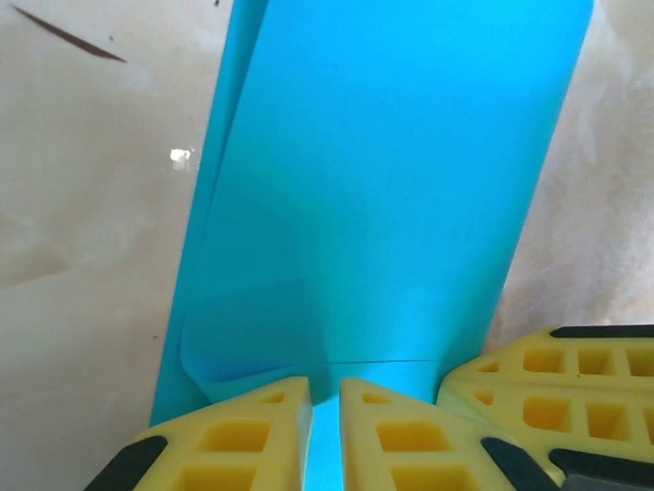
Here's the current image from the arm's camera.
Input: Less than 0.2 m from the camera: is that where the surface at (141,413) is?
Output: yes
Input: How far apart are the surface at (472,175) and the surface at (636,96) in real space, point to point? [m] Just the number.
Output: 0.080
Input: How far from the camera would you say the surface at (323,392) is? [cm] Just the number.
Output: 9.6
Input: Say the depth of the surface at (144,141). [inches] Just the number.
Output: 2.5
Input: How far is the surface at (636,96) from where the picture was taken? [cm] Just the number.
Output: 13.3
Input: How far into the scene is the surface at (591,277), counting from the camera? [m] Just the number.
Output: 0.151
